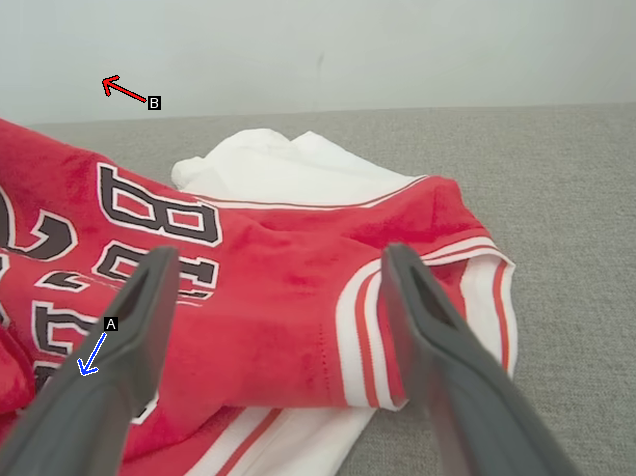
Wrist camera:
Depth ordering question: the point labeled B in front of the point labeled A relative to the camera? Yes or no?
no
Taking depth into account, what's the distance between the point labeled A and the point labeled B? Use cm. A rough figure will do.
65
